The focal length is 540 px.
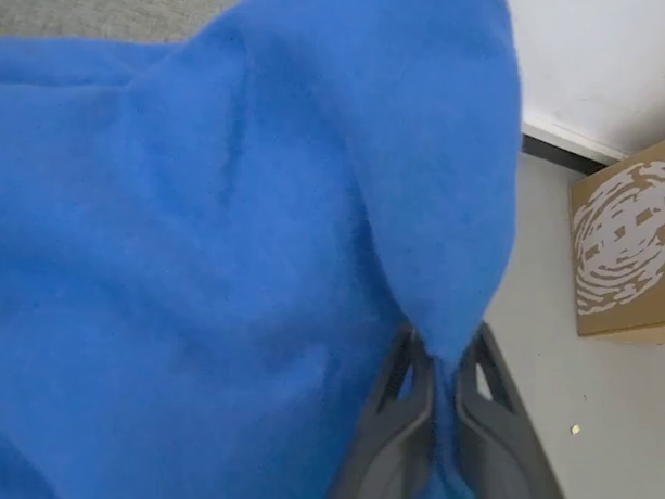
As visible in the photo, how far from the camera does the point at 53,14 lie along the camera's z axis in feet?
0.670

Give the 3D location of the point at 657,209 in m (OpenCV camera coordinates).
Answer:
(0.408, -0.051, 0.609)

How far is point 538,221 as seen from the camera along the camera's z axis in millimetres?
733

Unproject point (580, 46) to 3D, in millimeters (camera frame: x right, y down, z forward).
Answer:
(270, -226, 548)

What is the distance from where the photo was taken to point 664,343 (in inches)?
28.80

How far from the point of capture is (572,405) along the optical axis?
0.674m

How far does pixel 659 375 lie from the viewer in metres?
0.735

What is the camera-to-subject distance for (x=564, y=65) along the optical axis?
58.2 cm

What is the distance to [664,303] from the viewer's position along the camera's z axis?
582 millimetres

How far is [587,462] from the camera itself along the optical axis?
658 millimetres

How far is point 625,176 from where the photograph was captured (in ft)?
2.178

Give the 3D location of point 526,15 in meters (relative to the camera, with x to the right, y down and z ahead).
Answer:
(0.197, -0.241, 0.521)
